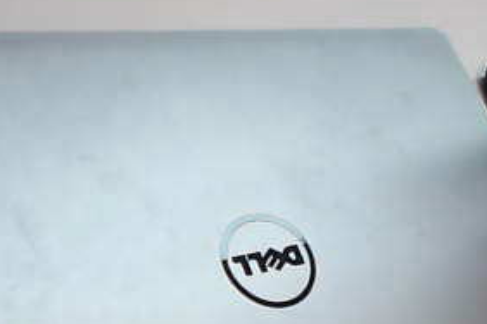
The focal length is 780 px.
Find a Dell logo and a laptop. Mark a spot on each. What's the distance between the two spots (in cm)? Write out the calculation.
Dell logo: at (266, 254), depth ≈ 30.5 cm
Laptop: at (296, 214), depth ≈ 32.1 cm
Gap in the image plane ≈ 2.0 cm
Depth gap = 32.1 - 30.5 = 1.6 cm
Straight-line distance = √(gap in the image plane² + depth gap²) = √(2.0² + 1.6²) = 2.6 cm
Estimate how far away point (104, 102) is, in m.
0.308
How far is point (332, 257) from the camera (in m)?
0.319
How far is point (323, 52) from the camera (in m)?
0.378
